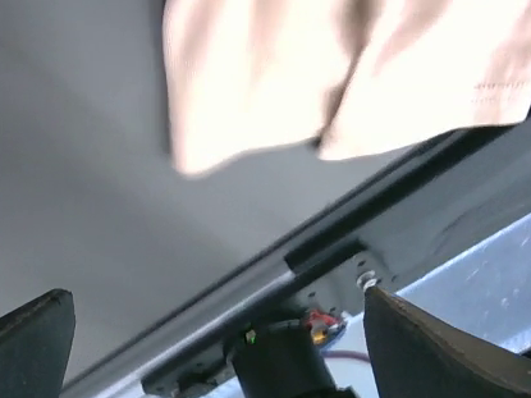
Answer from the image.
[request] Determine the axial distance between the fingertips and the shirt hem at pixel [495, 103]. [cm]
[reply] 12.3 centimetres.
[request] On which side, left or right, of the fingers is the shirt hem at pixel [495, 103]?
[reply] Right.
